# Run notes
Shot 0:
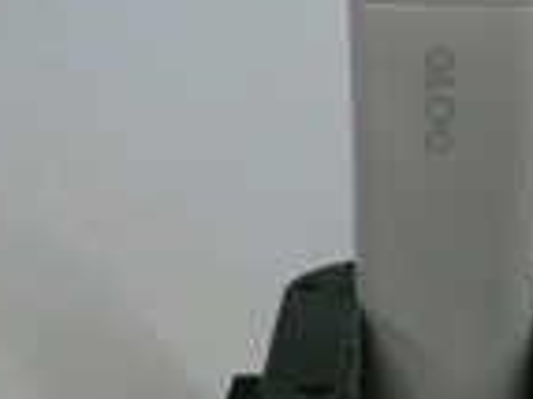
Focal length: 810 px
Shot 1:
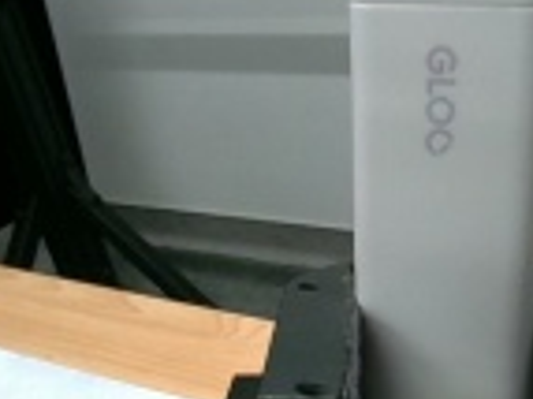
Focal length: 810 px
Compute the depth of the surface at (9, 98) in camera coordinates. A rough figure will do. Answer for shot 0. Approximately 22 centimetres.
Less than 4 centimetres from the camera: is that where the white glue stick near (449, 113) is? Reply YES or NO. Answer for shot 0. NO
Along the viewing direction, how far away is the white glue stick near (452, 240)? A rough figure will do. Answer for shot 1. Maybe 8 centimetres.
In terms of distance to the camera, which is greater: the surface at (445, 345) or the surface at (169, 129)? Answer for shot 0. My answer is the surface at (169, 129).
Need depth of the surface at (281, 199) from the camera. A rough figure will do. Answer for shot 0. Around 21 centimetres.
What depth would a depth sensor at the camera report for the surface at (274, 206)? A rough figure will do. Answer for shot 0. It's 20 centimetres away.
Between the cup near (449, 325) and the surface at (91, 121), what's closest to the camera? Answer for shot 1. Should be the cup near (449, 325).
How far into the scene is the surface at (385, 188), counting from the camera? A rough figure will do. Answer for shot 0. The surface at (385, 188) sits about 8 centimetres away.
